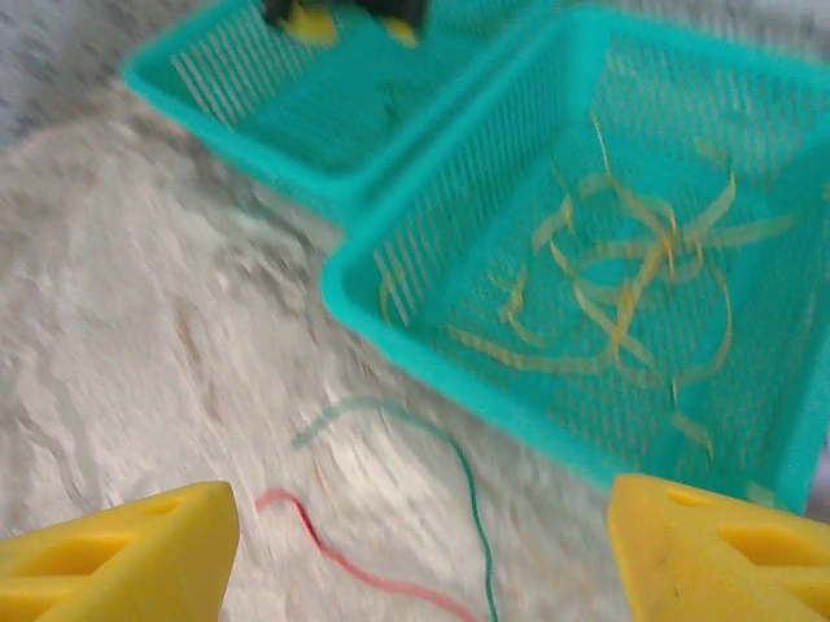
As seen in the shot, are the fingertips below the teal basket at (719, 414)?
Yes.
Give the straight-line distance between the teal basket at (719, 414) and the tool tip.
Around 30.4 cm.
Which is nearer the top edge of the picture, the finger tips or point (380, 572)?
The finger tips.
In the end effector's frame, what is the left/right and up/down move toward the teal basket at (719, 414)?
Right by 19.5 cm, down by 12.7 cm.
